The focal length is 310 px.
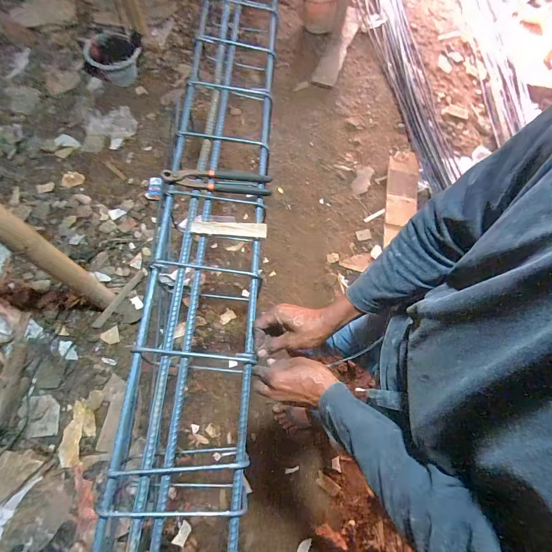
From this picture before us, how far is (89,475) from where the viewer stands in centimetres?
108.3

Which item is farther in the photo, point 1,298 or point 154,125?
point 154,125

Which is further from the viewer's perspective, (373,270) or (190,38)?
(190,38)

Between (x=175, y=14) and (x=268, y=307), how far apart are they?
5.996ft

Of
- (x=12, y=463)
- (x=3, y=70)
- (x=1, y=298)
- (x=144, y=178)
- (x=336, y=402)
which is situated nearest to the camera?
(x=336, y=402)

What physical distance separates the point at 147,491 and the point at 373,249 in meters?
1.314

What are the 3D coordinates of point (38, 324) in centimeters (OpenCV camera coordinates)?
(-97.0, 19.9, 124.8)

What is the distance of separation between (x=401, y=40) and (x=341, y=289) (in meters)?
1.550

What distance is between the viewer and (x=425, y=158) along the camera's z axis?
1.570 metres

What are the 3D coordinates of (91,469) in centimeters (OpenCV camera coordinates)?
(-66.0, 69.3, 109.5)

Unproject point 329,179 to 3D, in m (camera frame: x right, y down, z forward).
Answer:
(0.264, -0.473, 1.499)

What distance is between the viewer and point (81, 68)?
66.63 inches

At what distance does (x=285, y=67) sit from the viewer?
1603 mm

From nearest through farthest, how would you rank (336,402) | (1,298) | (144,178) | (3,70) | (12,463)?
(336,402) → (12,463) → (1,298) → (144,178) → (3,70)

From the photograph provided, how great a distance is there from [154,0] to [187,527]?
255.5 centimetres

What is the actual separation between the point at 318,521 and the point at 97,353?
1.050 m

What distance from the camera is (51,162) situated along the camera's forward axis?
1.490 m

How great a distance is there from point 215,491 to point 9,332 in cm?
102.2

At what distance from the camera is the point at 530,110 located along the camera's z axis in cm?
174.1

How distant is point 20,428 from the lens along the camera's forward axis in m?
1.111

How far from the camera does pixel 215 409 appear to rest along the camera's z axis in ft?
3.941

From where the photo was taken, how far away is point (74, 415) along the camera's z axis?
1.162 meters

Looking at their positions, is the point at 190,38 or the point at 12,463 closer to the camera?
the point at 12,463
